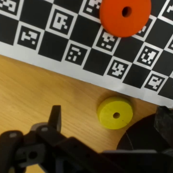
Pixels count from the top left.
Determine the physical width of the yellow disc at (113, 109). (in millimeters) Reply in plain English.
The physical width of the yellow disc at (113, 109) comes out to 36mm.
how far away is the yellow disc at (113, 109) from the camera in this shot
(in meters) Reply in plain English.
Along the camera's viewing axis, the yellow disc at (113, 109) is 0.18m out.
